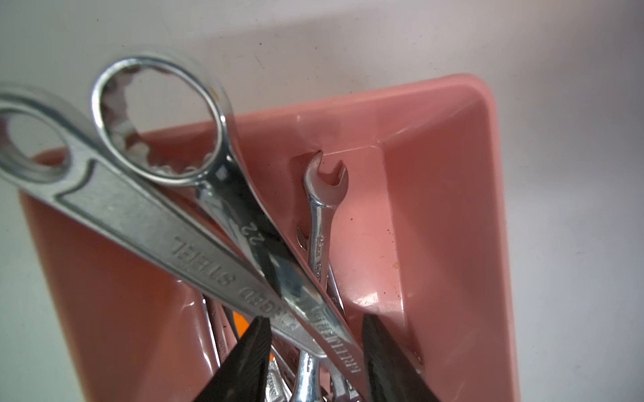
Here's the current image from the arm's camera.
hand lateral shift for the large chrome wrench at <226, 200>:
left 31 millimetres
